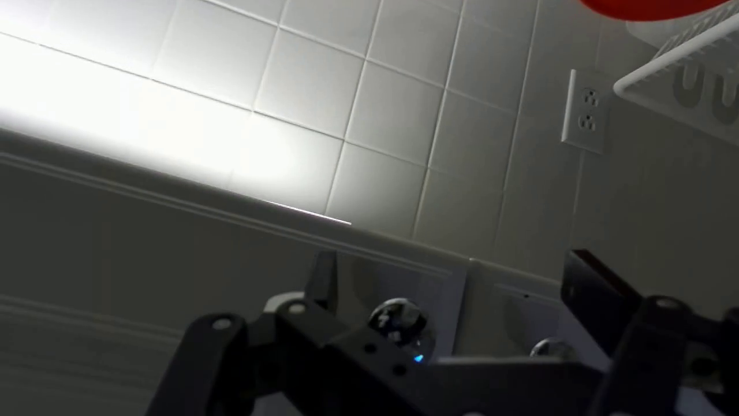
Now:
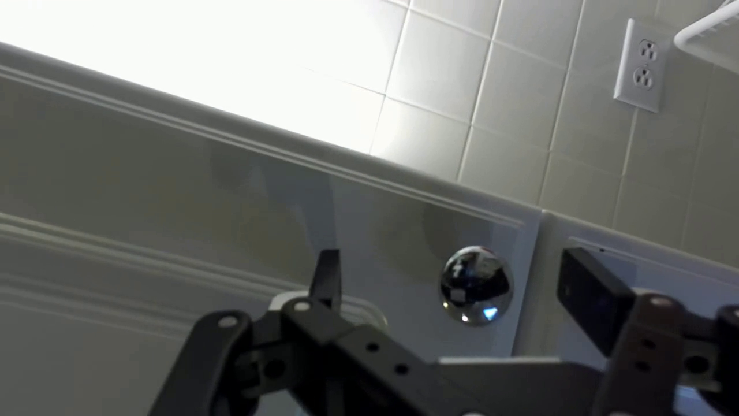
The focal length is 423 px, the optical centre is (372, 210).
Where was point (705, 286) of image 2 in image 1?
hidden
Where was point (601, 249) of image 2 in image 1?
[526, 295]
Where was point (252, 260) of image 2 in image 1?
[181, 317]
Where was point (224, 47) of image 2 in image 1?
[184, 95]
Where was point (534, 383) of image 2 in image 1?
on the gripper
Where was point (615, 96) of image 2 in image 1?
[563, 139]
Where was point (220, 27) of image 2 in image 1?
[181, 76]
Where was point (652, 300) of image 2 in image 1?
on the gripper
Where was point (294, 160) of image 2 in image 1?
[225, 219]
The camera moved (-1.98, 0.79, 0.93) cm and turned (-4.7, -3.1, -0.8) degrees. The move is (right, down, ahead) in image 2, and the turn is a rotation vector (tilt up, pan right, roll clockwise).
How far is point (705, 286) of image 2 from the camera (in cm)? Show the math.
Same point in image 1: hidden, so can't triangulate
Depth by eye ~ 21.0 cm
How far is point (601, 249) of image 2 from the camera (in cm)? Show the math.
Same point in image 1: (526, 295)
Lens distortion: small
With the camera's turn undone = (526, 295) rotated by (4.7, 3.1, 0.8) degrees = (549, 263)
Shift in x = 549 - 601 = -52 px
Pixels from centre = 549 - 372 = 177 px
Depth = (focal length * move right - pixels from centre * move ahead) / shift = (423 * (-1.98) - 177 * 0.93) / (-52) = (-837.54 - 164.61) / (-52) = -1002.15 / (-52) = 19.3 cm
